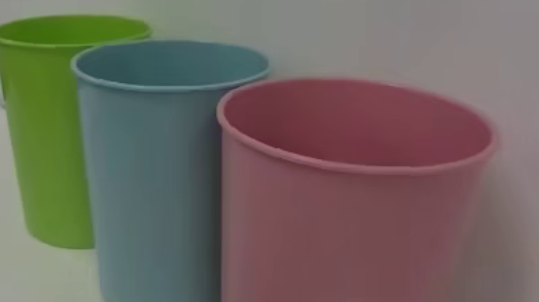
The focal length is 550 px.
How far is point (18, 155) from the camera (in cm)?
56.7
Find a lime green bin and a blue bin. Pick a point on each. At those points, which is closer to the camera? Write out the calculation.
Lime green bin: at (38, 85), depth ~ 50.6 cm
Blue bin: at (151, 133), depth ~ 38.9 cm
Comparison: 38.9 < 50.6
Closer: blue bin
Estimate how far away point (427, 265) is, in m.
0.29
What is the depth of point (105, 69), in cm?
49.2
